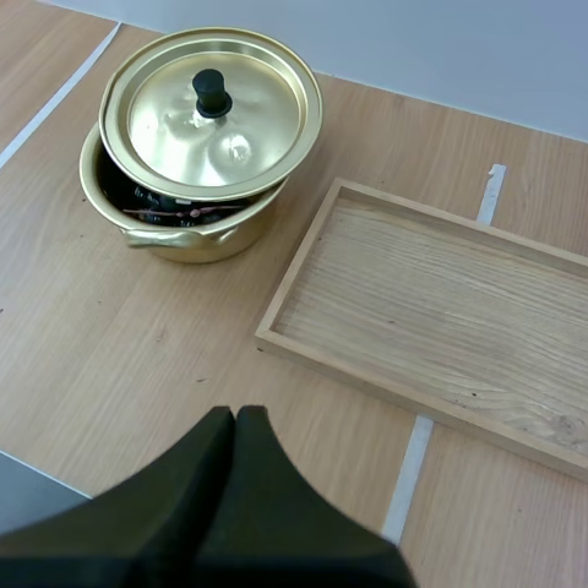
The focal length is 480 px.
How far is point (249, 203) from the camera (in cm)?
34.2
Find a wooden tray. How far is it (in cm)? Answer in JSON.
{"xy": [510, 337], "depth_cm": 35.1}
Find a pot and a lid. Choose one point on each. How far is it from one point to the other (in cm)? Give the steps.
Pot: pixel (205, 244), depth ≈ 33.1 cm
Lid: pixel (212, 110), depth ≈ 34.8 cm
Offset across the image ≈ 10.1 cm
Depth offset = 34.8 − 33.1 = 1.7 cm
Total distance = √(offset across the image² + depth offset²) = √(10.1² + 1.7²) = 10.2 cm
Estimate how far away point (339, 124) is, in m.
0.467
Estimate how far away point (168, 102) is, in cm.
35.8
